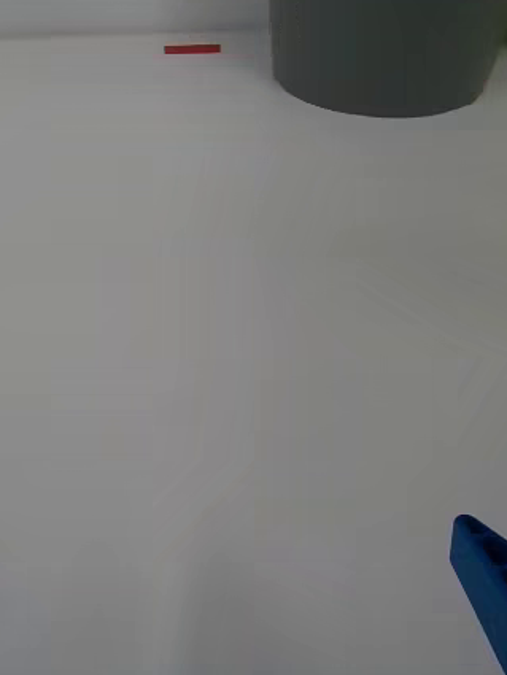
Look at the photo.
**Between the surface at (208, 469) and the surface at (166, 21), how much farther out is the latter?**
Close to 31.4 centimeters.

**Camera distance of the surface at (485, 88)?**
Roughly 45.9 centimeters from the viewpoint.

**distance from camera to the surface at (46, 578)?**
Looks like 18.2 centimeters.

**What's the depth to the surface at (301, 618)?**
Maybe 17.7 centimeters.

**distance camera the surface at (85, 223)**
Somewhere near 32.5 centimeters.

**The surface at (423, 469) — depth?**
About 21.6 centimeters.

